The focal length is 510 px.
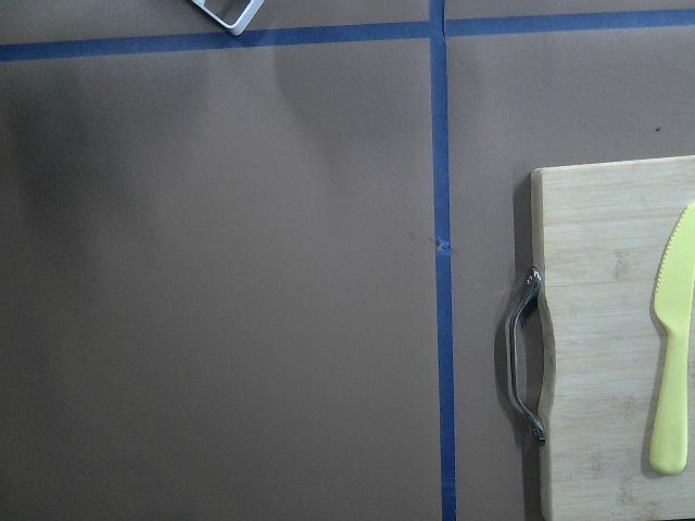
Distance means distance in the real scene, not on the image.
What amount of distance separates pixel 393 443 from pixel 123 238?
0.720 ft

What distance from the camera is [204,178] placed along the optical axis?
315mm

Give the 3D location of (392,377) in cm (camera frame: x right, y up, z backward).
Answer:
(2.9, -7.4, -33.0)

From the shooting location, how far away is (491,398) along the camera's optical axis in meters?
0.33

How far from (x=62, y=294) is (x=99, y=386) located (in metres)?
0.06

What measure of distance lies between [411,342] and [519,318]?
0.07 metres

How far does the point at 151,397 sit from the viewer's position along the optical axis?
33.0 cm

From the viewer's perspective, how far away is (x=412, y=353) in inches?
12.93

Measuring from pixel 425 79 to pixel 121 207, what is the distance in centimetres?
20.5

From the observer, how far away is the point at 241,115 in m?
0.31

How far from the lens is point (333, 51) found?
307mm

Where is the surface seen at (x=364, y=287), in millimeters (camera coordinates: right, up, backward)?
(10, -15, -323)

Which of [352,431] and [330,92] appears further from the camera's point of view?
[352,431]

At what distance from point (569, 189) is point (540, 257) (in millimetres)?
44

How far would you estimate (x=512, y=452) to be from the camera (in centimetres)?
33.6

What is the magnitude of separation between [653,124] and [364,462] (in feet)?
0.93

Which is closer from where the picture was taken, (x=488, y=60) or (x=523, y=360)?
(x=488, y=60)

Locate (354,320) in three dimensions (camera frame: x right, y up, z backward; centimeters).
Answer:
(0.4, -3.7, -32.6)

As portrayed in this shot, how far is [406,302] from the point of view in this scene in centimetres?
32.5

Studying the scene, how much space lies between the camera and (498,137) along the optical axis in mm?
313
